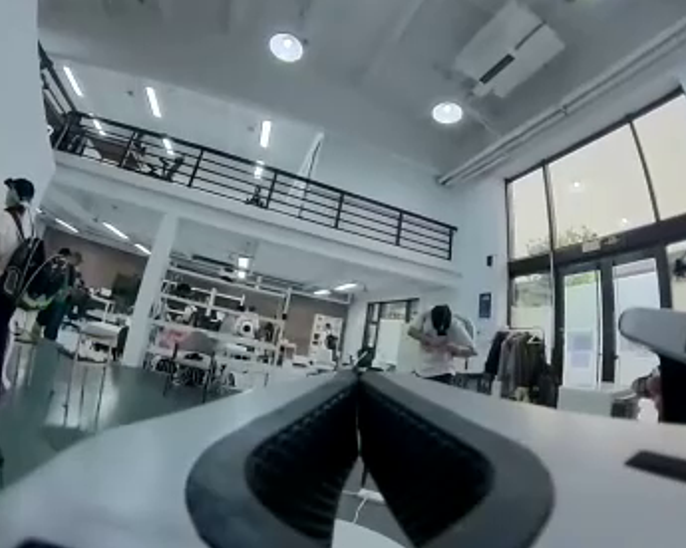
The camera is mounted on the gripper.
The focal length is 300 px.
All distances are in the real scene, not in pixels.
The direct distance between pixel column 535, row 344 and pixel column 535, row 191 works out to 259.9 cm.
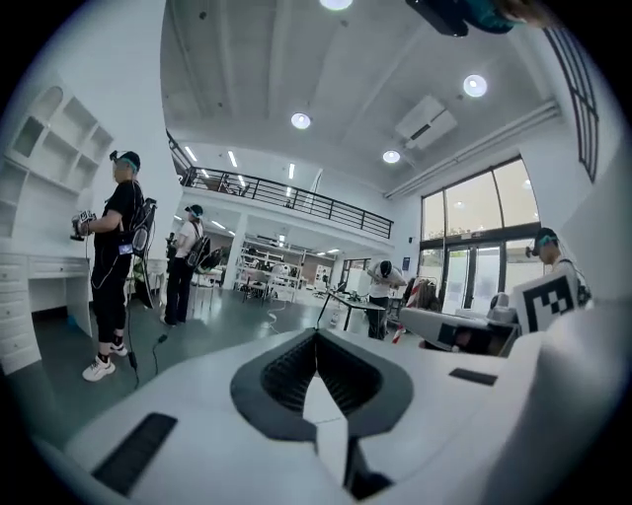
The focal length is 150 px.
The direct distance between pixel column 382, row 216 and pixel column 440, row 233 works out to 229.8 cm.
